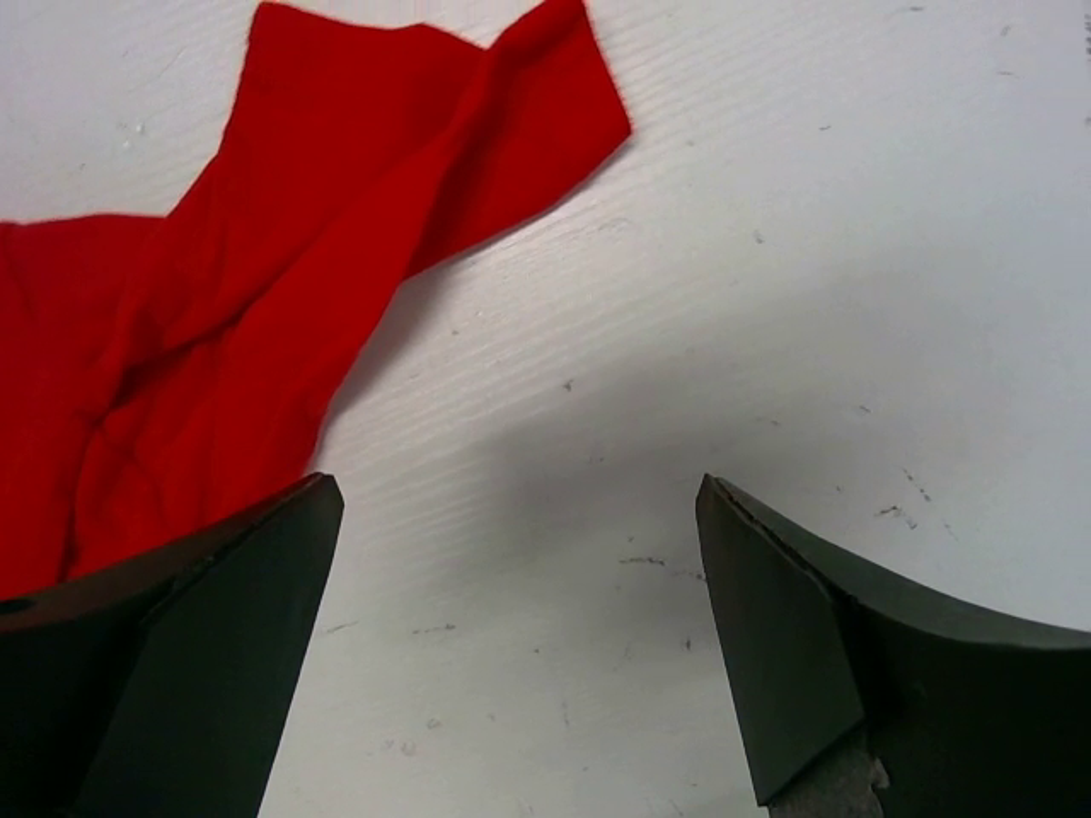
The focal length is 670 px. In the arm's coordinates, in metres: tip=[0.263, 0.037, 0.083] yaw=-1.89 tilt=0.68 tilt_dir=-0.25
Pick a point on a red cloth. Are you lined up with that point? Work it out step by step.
Red cloth: at (179, 348)
Going straight down, the gripper lands at: (540, 421)
Gap right in the image ≈ -0.113 m
Gap up in the image ≈ 0.026 m
Image right, in the arm's axes = (cos(yaw), sin(yaw)) = (cos(-1.89), sin(-1.89)) = (-0.314, -0.949)
Image up, in the arm's axes = (-sin(yaw), cos(yaw)) = (0.949, -0.314)
Move = gap right × image right + gap up × image up = -0.113 × (-0.314, -0.949) + 0.026 × (0.949, -0.314) = (0.060, 0.099) m
Target = tip + move = (0.263, 0.037) + (0.060, 0.099) = (0.323, 0.136) m
Distance to move = √(0.060² + 0.099²) = 0.116 m
Lined up (within 0.02 m)? 0.116 ≥ 0.02, so no
